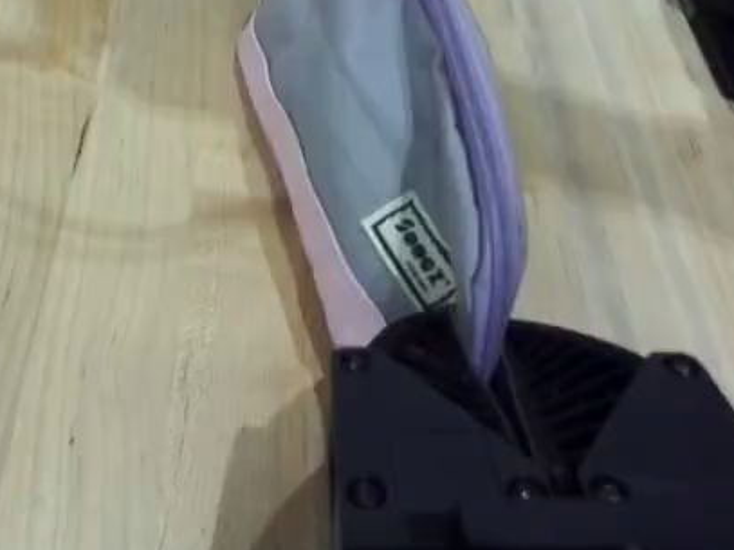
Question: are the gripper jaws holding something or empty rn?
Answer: holding something

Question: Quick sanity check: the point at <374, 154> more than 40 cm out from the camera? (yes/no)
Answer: No.

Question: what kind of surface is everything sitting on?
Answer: It's a light wooden surface with visible grain.

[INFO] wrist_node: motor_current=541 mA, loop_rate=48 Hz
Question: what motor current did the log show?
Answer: The log shows a motor current of 541 mA.

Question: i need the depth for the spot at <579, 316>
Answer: 30.3 cm.

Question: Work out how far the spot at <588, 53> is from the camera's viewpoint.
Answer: 40.5 cm.

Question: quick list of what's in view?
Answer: A grey, pink and purple fabric pouch-like item with a small label, a black gripper, a wooden surface, and part of a dark object in the top right corner.

